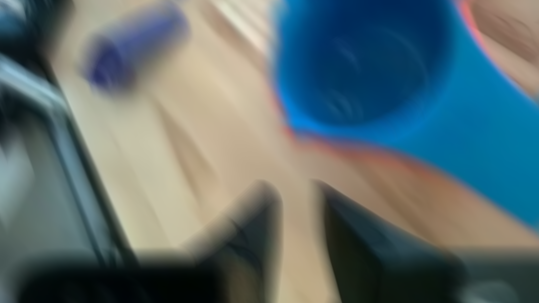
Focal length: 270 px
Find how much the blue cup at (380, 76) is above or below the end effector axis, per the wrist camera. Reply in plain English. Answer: You need 4.2 cm up.
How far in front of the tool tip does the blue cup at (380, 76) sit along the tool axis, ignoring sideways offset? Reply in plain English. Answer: Close to 7.2 cm.
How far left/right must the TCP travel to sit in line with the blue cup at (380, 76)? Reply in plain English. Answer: Around 5.2 cm right.
